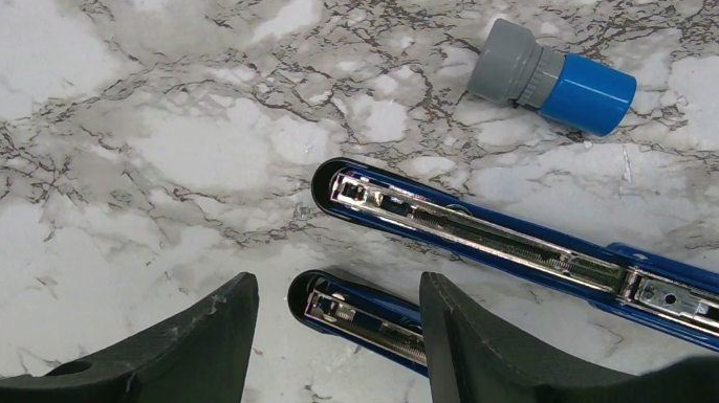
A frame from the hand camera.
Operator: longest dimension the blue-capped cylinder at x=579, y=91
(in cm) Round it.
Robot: The estimate for the length of the blue-capped cylinder at x=579, y=91 is 6 centimetres.
